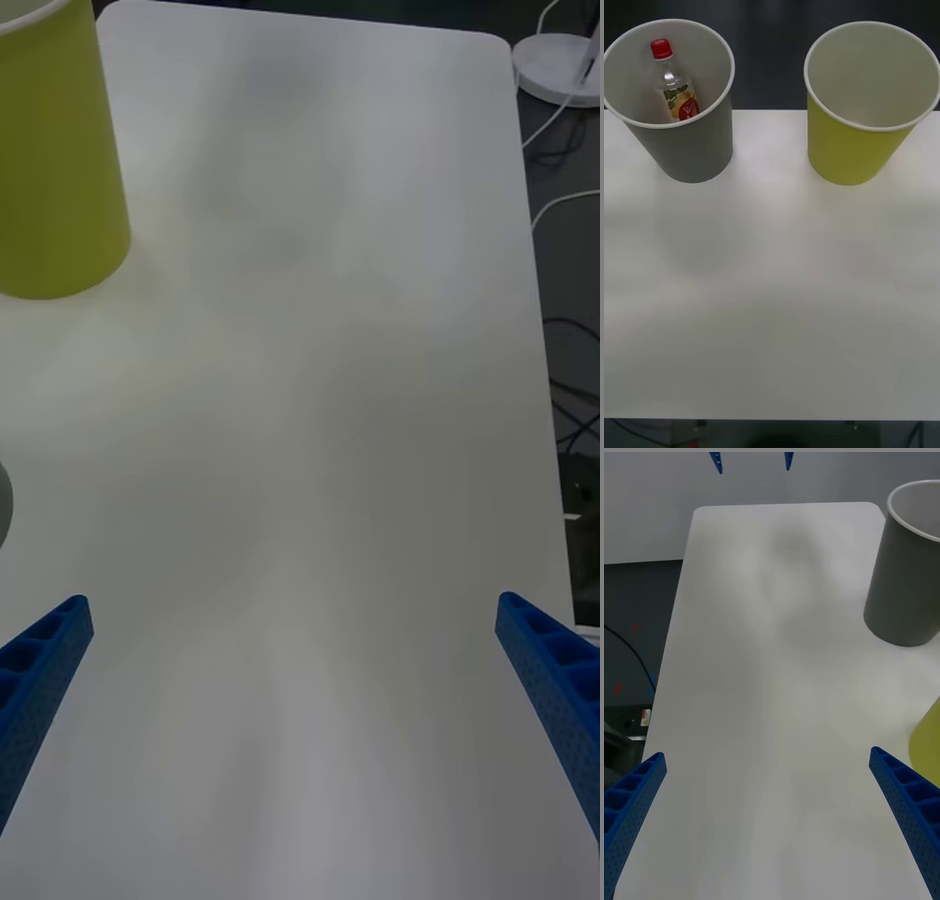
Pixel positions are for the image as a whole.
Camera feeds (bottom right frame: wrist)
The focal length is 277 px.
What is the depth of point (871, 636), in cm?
57.6
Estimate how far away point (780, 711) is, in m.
0.477
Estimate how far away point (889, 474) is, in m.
1.630
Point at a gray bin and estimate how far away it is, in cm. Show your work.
Position in the image: (901, 585)
Endpoints: (901, 486), (901, 646)
Apparent size = 646 - 486 = 160 px
Actual size ≈ 27.9 cm
Depth = focal length * actual size / apparent size = 277 * 27.9 / 160 = 48.3 cm
